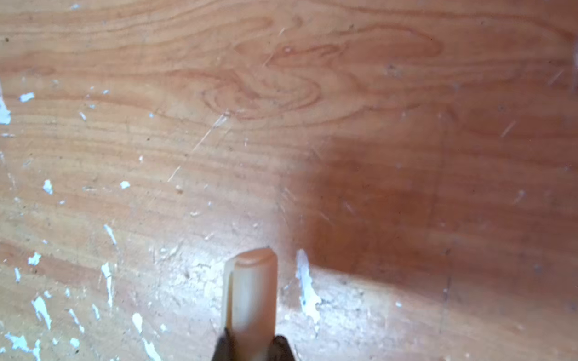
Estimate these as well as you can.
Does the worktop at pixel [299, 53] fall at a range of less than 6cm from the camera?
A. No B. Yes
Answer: A
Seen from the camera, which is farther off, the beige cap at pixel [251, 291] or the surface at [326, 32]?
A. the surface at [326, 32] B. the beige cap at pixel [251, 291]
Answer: A
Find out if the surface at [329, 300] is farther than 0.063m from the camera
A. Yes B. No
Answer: A
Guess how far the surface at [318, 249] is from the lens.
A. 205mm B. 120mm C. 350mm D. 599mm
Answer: B
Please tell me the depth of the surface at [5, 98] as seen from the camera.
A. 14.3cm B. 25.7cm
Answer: A
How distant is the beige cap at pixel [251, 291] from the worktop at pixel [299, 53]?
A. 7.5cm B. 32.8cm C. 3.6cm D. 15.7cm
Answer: A
